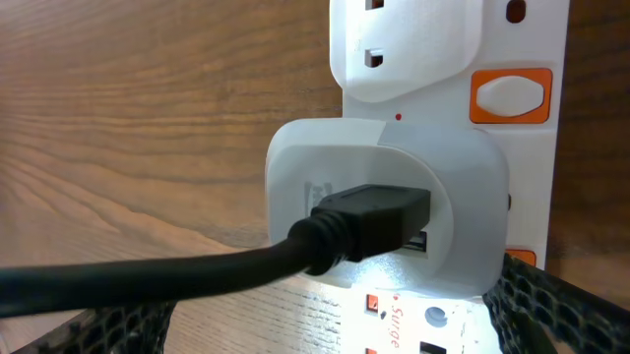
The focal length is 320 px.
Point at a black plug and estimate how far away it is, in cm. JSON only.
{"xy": [379, 216], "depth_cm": 5.1}
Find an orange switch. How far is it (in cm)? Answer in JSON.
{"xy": [510, 95], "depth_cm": 9.1}
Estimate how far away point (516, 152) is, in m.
0.093
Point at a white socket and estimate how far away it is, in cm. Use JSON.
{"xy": [444, 39], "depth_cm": 9.4}
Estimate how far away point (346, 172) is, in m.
0.081
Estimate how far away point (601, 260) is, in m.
0.105
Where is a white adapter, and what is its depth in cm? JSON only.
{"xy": [383, 168], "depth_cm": 7.6}
